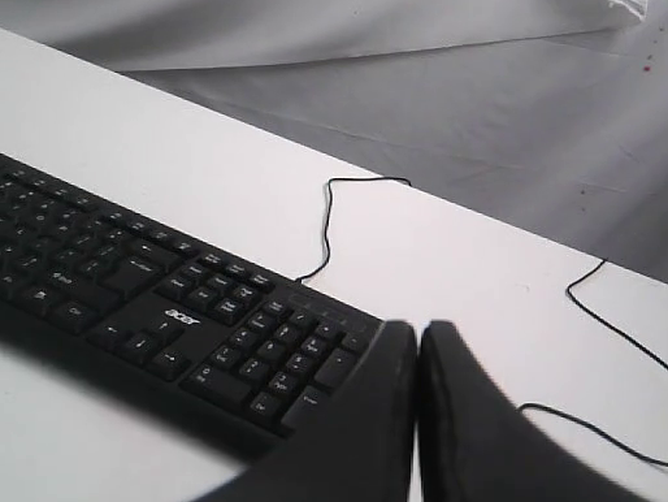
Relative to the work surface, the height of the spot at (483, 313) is 0.0 centimeters.
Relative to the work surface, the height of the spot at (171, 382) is 1.6 centimeters.
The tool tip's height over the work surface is 19.3 centimeters.
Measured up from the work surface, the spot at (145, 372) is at 1.6 centimeters.
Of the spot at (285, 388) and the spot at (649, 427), the spot at (649, 427) is lower.
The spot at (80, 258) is 2.0 centimeters above the work surface.
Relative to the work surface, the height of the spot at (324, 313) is 2.0 centimeters.
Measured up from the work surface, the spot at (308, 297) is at 1.9 centimeters.
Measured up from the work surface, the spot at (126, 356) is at 1.7 centimeters.
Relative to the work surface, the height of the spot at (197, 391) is 1.7 centimeters.
